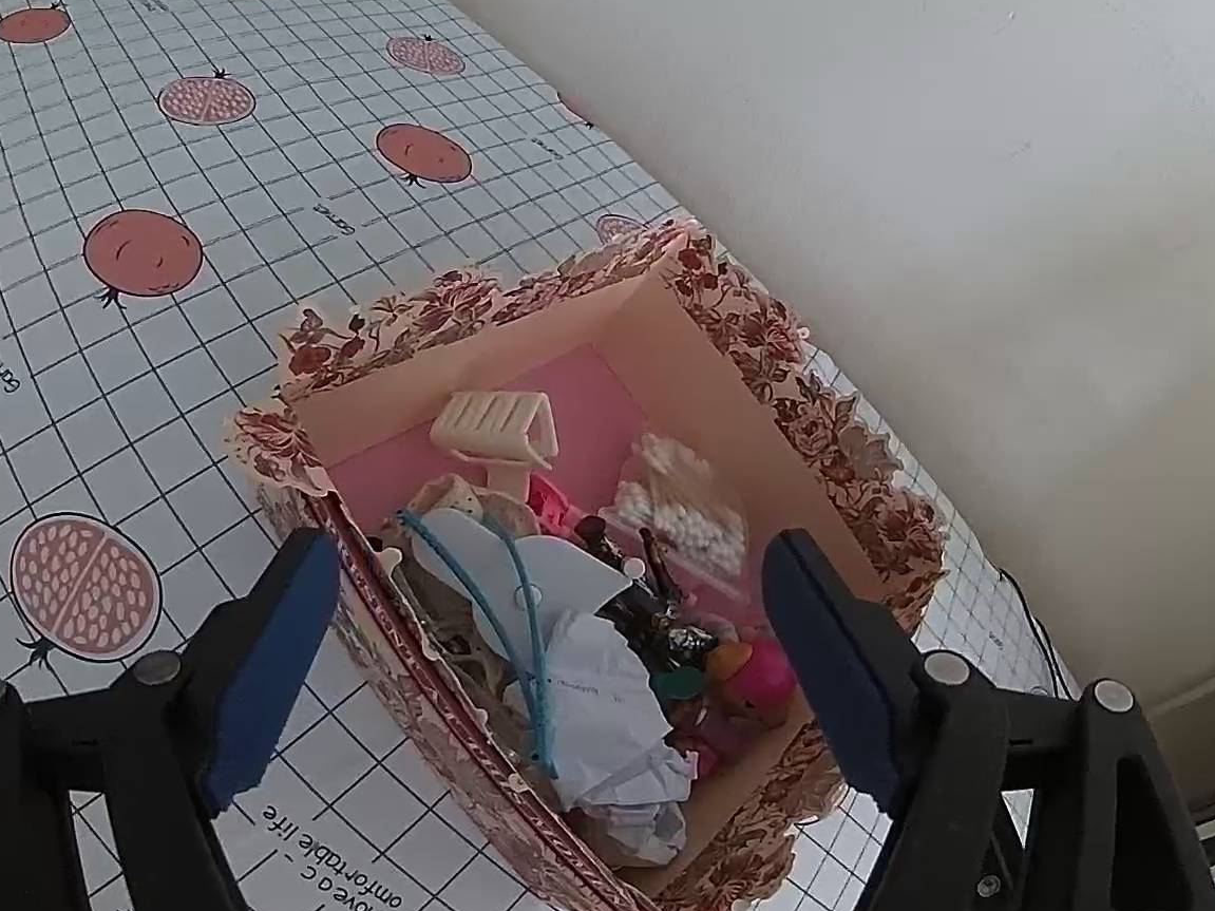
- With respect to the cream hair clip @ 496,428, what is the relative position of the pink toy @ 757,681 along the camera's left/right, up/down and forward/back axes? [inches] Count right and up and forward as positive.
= (+4.8, -4.7, -1.1)
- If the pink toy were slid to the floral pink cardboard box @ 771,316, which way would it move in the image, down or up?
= up
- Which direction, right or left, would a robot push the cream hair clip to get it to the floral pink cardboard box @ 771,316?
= right
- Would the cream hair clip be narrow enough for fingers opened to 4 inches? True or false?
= True.
